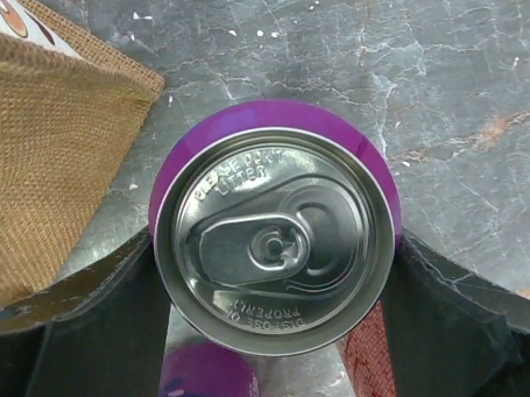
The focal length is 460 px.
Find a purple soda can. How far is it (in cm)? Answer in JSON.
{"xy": [274, 208], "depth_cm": 11.6}
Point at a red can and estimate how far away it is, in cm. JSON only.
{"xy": [365, 352], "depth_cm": 19.6}
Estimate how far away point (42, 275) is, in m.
0.217
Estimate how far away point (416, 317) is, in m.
0.103
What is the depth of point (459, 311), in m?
0.079
